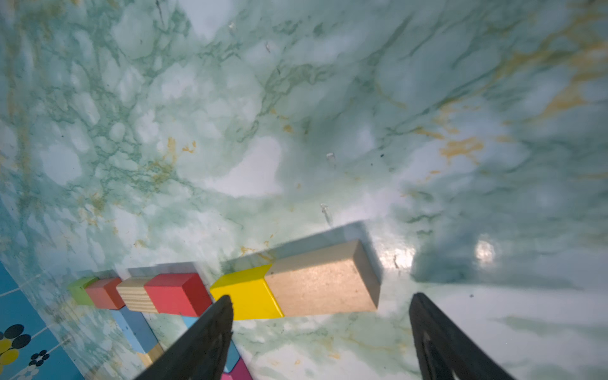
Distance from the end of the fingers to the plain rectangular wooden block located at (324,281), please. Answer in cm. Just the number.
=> 1.5
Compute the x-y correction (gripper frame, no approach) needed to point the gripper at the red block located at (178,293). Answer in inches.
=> left by 4.3; down by 2.3
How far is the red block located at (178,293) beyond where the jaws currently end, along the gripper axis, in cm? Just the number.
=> 5.2
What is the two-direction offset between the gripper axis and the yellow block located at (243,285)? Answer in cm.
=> left by 4.6; down by 2.4
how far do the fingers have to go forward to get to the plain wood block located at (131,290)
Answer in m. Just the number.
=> 0.075
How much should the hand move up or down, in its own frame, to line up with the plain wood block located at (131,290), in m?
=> down by 0.086
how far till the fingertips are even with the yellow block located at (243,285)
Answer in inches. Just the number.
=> 1.2
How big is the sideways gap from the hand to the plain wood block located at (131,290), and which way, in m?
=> left by 0.177
